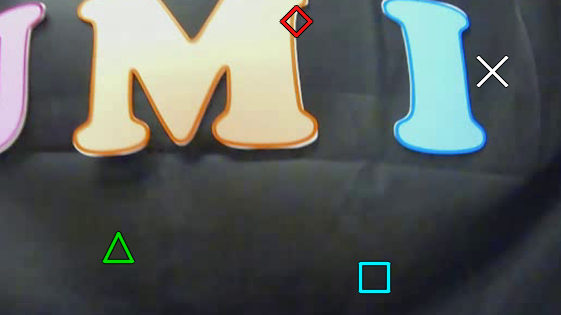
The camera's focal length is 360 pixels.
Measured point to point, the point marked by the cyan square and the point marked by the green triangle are 16 inches apart.
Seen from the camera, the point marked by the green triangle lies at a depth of 19 inches.
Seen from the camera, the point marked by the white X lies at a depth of 22 inches.
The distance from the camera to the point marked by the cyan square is 21 inches.
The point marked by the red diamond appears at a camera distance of 21 inches.
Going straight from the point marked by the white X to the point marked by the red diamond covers 14 inches.
